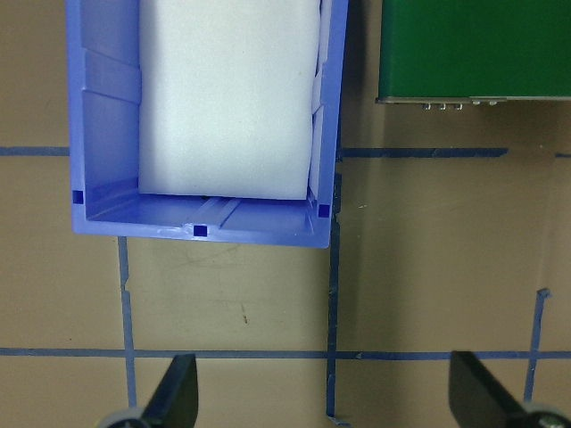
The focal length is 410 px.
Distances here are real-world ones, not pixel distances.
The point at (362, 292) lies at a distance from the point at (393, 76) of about 24 cm.
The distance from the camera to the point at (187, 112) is 41 cm.
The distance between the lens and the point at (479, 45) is 36 cm.
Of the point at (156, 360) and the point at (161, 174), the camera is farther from the point at (156, 360).
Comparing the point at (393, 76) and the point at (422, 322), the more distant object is the point at (422, 322).
